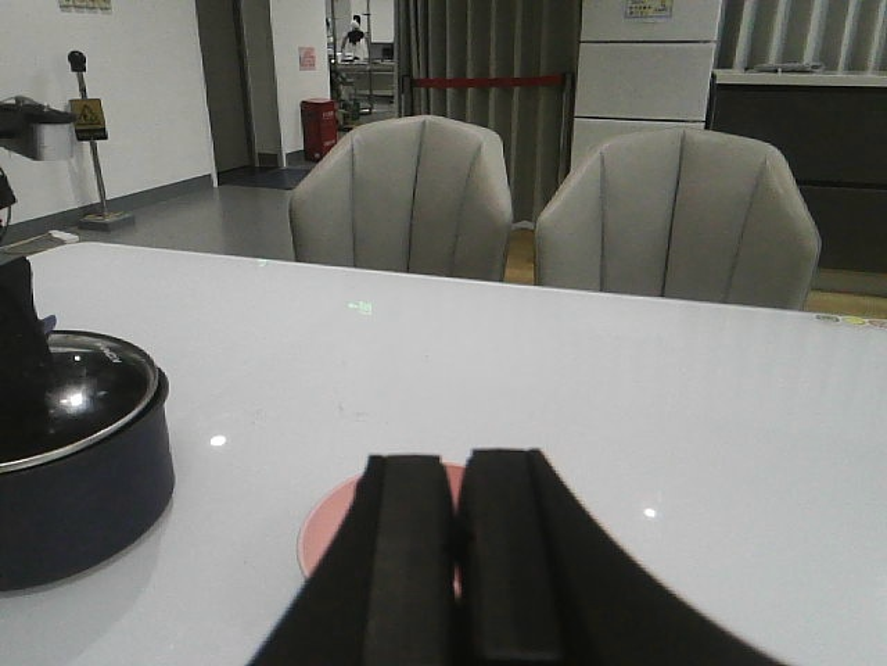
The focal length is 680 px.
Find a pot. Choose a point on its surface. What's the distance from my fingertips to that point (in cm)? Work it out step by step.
Where the fingertips would meet: at (457, 504), depth ≈ 11.7 cm
Pot: at (88, 479), depth ≈ 40.5 cm
Ahead = object depth − fingertip depth = 40.5 − 11.7 = 28.8 cm
Right of the fingertips ≈ -21.0 cm
Down from the fingertips ≈ 6.3 cm
Total distance = √(ahead² + right² + down²) = √(28.8² + (-21.0)² + 6.3²) = 36.2 cm
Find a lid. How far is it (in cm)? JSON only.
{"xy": [100, 380], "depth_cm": 47.0}
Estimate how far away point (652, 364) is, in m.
0.71
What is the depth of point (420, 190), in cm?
145.4
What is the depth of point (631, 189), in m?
1.28
